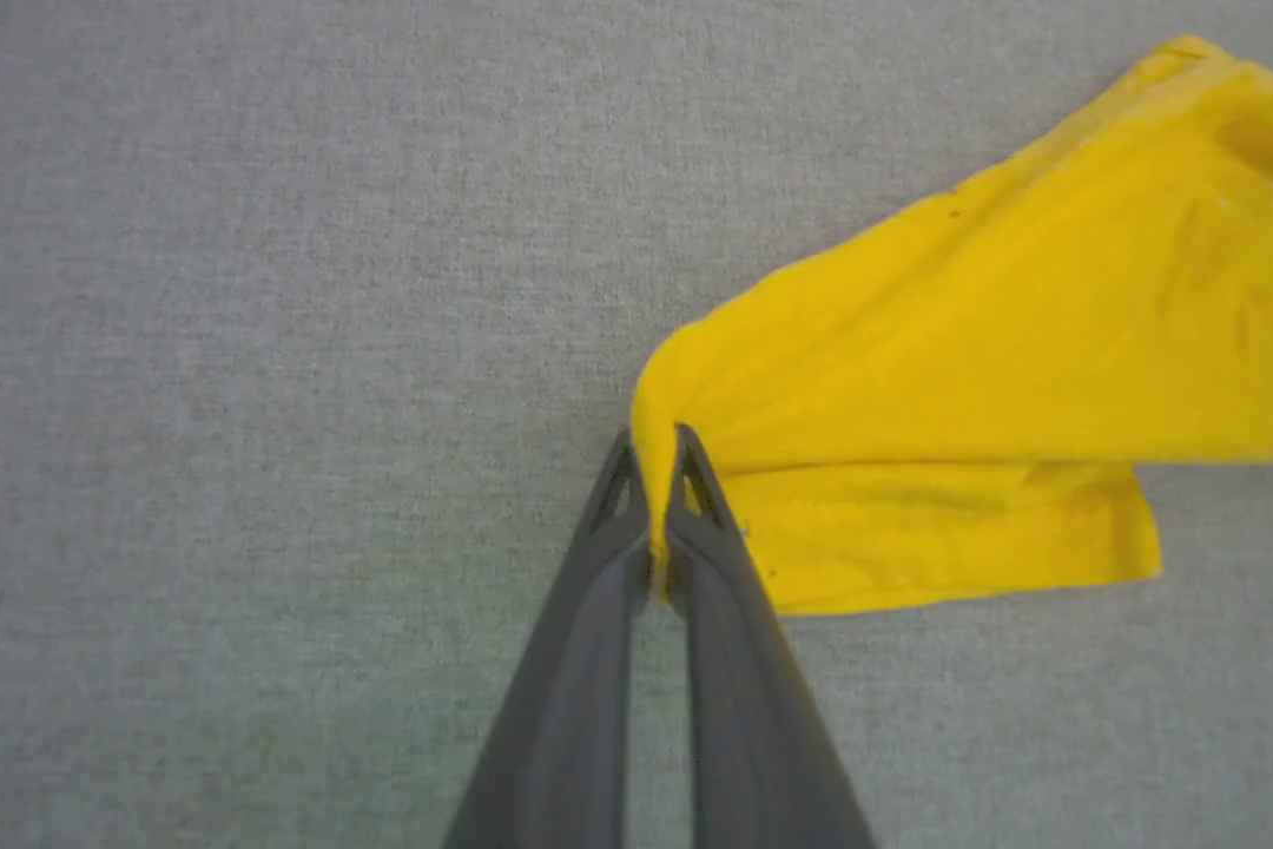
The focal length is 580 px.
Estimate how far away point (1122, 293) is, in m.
0.146
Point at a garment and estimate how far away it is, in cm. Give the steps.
Pixel: (1110, 310)
Endpoints: (965, 183), (1134, 578)
Size in pixels = √((1134 − 965)² + (578 − 183)²) = 430 px
Actual size ≈ 10.1 cm
Depth = focal length × actual size / size in pixels = 580 × 10.1 / 430 = 13.6 cm
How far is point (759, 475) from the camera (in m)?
0.125
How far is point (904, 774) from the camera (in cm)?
10.8
